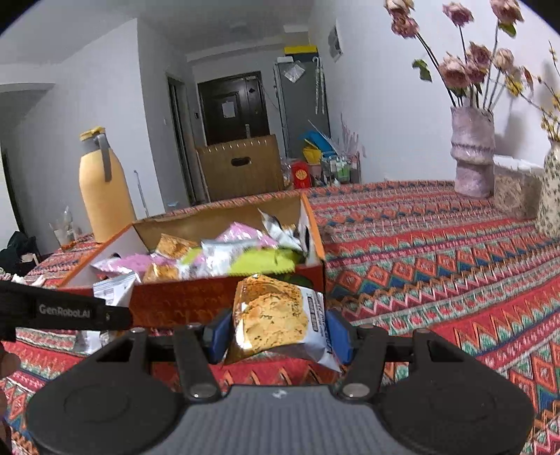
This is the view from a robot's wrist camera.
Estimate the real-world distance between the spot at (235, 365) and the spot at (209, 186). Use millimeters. 1093 millimeters
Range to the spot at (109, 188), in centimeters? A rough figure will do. 56 centimeters
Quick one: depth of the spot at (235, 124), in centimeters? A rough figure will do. 437 centimeters
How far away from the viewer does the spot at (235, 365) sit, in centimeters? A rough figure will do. 21 centimeters
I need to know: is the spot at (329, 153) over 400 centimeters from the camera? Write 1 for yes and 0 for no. 0
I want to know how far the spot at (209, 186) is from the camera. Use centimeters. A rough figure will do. 118 centimeters
